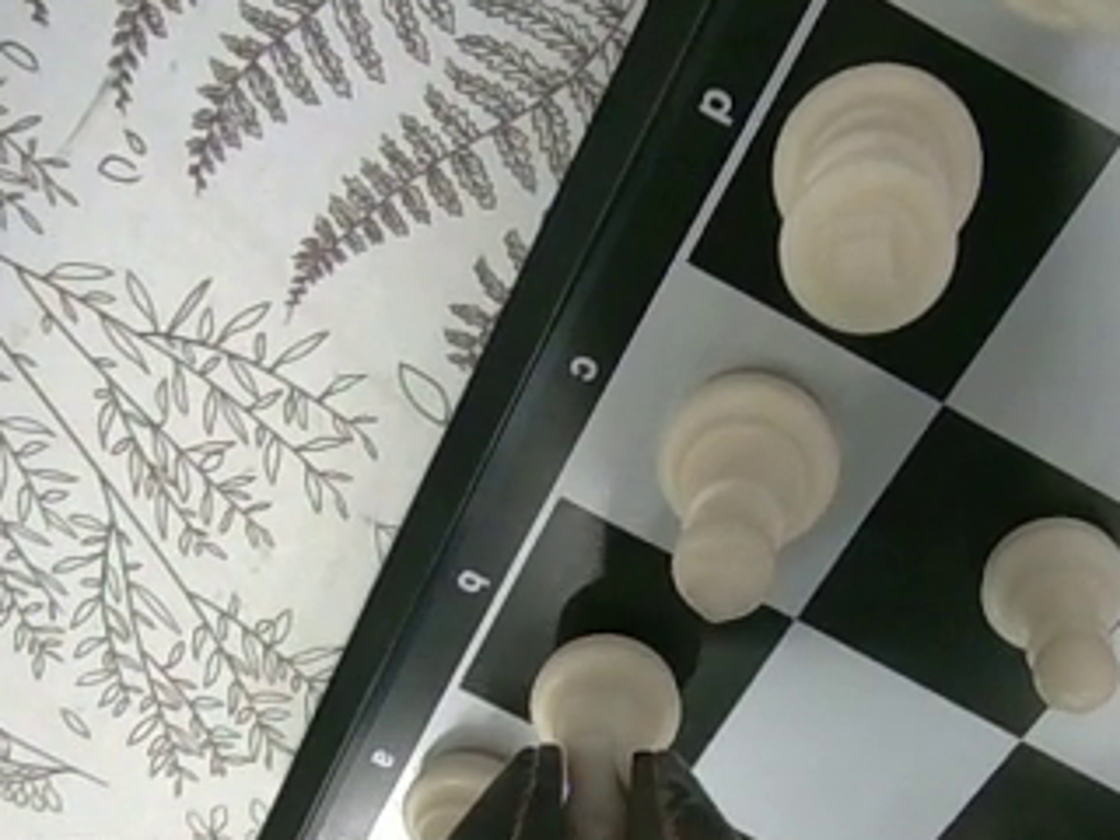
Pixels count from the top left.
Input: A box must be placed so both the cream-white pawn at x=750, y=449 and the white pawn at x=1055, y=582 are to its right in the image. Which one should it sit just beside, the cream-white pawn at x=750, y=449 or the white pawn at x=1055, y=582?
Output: the cream-white pawn
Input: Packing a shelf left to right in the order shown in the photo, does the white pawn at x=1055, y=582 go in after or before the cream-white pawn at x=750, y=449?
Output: after
